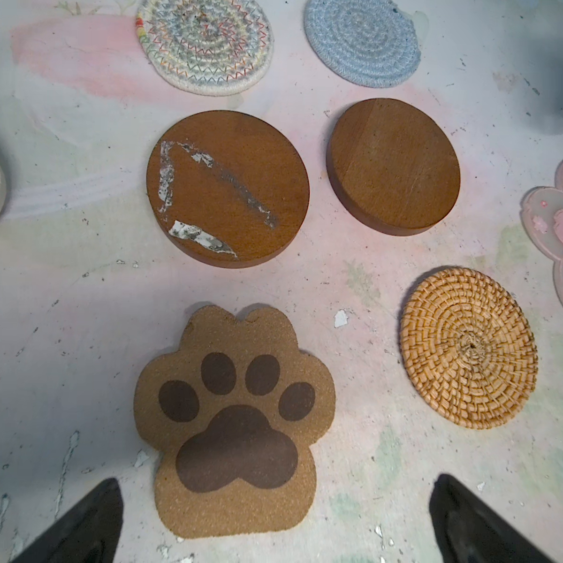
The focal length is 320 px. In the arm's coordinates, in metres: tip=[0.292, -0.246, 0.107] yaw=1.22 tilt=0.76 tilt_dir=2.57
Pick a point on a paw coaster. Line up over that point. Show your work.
Paw coaster: at (233, 423)
Where the gripper would land: (240, 445)
Error right in the image ~ -0.004 m
Error up in the image ~ 0.011 m
Image right, in the arm's axes = (cos(yaw), sin(yaw)) = (cos(1.22), sin(1.22)) = (0.344, 0.939)
Image up, in the arm's axes = (-sin(yaw), cos(yaw)) = (-0.939, 0.344)
Move = error right * image right + error up * image up = -0.004 * (0.344, 0.939) + 0.011 * (-0.939, 0.344) = (-0.012, 0.000) m
Target = tip + move = (0.292, -0.246) + (-0.012, 0.000) = (0.280, -0.246) m
Distance to move = sqrt((-0.012)**2 + 0.000**2) = 0.012 m
Lined up already (within 0.02 m)? 0.012 < 0.02, so yes
